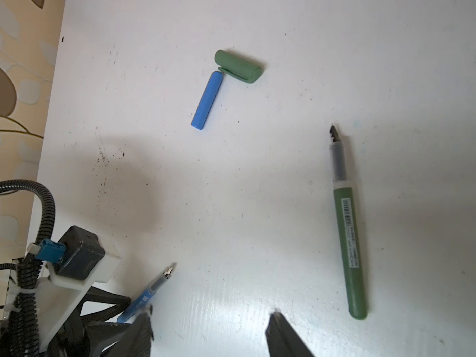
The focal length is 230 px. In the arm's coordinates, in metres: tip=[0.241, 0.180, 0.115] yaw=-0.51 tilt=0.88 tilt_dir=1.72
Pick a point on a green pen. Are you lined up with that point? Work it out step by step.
Green pen: pixel (344, 195)
Where the gripper would land if it went straight down: (287, 286)
Error right in the image ≈ 0.047 m
Error up in the image ≈ 0.062 m
Image right, in the arm's axes = (cos(yaw), sin(yaw)) = (cos(-0.51), sin(-0.51)) = (0.873, -0.488)
Image up, in the arm's axes = (-sin(yaw), cos(yaw)) = (0.488, 0.873)
Move = error right × image right + error up × image up = 0.047 × (0.873, -0.488) + 0.062 × (0.488, 0.873) = (0.071, 0.031) m
Target = tip + move = (0.241, 0.180) + (0.071, 0.031) = (0.312, 0.211) m
Length of the move = √(0.071² + 0.031²) = 0.077 m
Lined up (within 0.02 m)? 0.077 ≥ 0.02, so no
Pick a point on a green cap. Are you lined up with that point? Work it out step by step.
Green cap: pixel (242, 69)
Where the gripper would land if it went straight down: (287, 286)
Error right in the image ≈ -0.024 m
Error up in the image ≈ 0.184 m
Image right, in the arm's axes = (cos(yaw), sin(yaw)) = (cos(-0.51), sin(-0.51)) = (0.873, -0.488)
Image up, in the arm's axes = (-sin(yaw), cos(yaw)) = (0.488, 0.873)
Move = error right × image right + error up × image up = -0.024 × (0.873, -0.488) + 0.184 × (0.488, 0.873) = (0.069, 0.172) m
Target = tip + move = (0.241, 0.180) + (0.069, 0.172) = (0.310, 0.352) m
Length of the move = √(0.069² + 0.172²) = 0.185 m
Lined up (within 0.02 m)? 0.185 ≥ 0.02, so no
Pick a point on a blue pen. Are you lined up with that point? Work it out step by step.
Blue pen: pixel (139, 303)
Where the gripper would land if it went straight down: (287, 286)
Error right in the image ≈ -0.183 m
Error up in the image ≈ -0.035 m
Image right, in the arm's axes = (cos(yaw), sin(yaw)) = (cos(-0.51), sin(-0.51)) = (0.873, -0.488)
Image up, in the arm's axes = (-sin(yaw), cos(yaw)) = (0.488, 0.873)
Move = error right × image right + error up × image up = -0.183 × (0.873, -0.488) + (-0.035) × (0.488, 0.873) = (-0.177, 0.059) m
Target = tip + move = (0.241, 0.180) + (-0.177, 0.059) = (0.064, 0.239) m
Length of the move = √((-0.177)² + 0.059²) = 0.187 m
Lined up (within 0.02 m)? 0.187 ≥ 0.02, so no
